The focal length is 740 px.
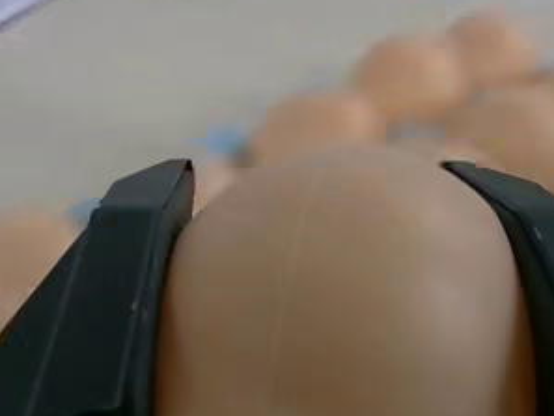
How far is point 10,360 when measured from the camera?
0.063m

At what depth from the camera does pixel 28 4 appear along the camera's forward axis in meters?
0.382

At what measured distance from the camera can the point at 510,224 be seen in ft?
0.252

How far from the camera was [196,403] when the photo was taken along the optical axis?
2.63 inches

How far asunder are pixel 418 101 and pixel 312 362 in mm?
188

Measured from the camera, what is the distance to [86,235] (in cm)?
7.3

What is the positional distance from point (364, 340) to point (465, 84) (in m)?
0.206

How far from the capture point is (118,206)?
0.077 metres

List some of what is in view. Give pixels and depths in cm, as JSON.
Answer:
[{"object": "loose eggs", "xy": [344, 372], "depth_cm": 6.4}]

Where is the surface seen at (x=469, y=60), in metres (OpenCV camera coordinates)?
(0.069, -0.053, 0.260)

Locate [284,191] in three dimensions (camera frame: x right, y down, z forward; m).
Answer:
(0.001, -0.002, 0.075)

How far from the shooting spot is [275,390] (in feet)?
0.212

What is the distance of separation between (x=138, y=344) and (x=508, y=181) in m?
0.047

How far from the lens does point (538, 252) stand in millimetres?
72
